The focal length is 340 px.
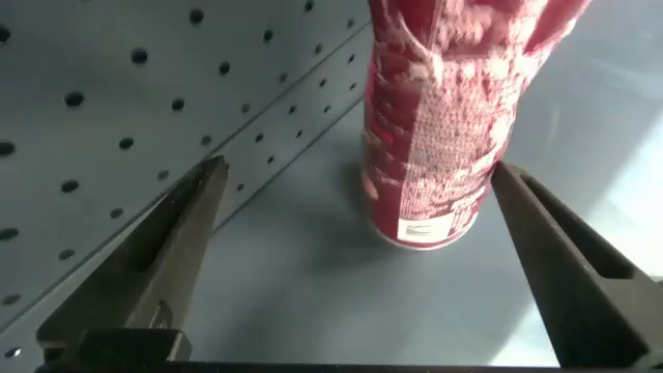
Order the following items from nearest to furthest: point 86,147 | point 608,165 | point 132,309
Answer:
point 132,309, point 86,147, point 608,165

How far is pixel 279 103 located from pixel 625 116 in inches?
8.79

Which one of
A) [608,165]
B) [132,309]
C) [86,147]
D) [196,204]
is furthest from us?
[608,165]

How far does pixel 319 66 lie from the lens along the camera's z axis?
0.610 ft

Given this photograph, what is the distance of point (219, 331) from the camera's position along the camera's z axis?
180 mm

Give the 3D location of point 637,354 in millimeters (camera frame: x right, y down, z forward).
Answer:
(58, 31, 64)

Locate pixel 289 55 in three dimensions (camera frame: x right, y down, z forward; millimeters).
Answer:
(-20, -65, 165)

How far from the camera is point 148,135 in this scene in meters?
0.136

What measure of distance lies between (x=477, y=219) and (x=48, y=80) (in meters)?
0.199

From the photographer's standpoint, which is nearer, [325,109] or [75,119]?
[75,119]

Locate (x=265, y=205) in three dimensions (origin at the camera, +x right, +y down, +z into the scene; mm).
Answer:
(-41, 9, 210)

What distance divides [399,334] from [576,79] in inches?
8.44

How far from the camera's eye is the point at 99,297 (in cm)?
7.2

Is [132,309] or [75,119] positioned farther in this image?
[75,119]

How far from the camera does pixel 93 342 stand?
0.063m

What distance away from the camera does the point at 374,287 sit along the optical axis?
0.182 m

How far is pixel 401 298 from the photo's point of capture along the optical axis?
0.177m

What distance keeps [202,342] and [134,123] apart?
0.382 ft

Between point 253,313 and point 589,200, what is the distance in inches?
7.95

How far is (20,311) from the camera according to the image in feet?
0.465

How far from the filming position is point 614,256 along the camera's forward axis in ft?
0.271

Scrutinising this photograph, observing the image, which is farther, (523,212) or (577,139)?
(577,139)

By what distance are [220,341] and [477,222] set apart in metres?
0.155
